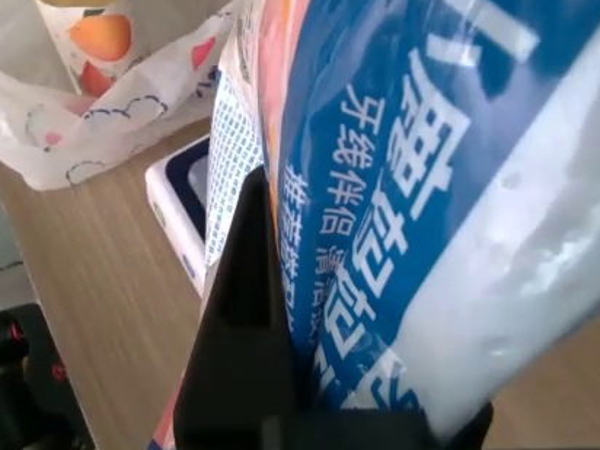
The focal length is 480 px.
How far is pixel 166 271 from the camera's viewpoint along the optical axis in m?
0.344

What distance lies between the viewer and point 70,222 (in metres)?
0.346

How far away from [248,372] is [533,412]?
0.345 metres

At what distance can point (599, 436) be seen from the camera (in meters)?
0.352

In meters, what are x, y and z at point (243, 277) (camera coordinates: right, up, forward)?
(-0.010, -0.009, 0.084)

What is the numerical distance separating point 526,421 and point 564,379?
0.147ft

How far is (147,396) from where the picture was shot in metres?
0.311

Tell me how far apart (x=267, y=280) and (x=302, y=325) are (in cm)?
1.2

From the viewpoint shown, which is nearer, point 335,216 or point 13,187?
point 335,216

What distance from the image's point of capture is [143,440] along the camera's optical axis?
0.301m

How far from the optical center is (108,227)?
349mm

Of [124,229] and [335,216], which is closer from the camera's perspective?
[335,216]

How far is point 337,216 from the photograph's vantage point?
2.76 inches

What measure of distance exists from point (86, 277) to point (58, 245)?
34 millimetres

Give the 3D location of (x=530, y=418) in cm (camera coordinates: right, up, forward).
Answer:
(15.9, -13.4, 34.9)

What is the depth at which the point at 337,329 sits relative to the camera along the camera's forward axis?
0.237 ft

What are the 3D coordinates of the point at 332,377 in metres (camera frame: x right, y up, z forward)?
(0.005, -0.024, 0.075)

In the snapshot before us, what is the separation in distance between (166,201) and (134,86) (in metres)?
0.077

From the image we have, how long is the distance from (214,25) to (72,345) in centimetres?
23.8

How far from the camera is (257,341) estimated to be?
0.074 m
